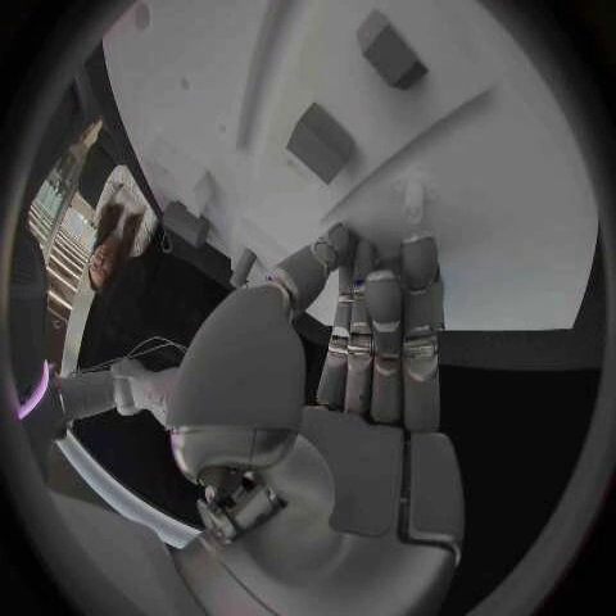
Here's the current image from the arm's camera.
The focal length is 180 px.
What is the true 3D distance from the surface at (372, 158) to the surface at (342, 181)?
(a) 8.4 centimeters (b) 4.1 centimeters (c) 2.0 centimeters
c
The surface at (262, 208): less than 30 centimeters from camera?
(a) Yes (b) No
a
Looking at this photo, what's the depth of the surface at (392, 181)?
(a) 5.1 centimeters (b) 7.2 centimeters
b
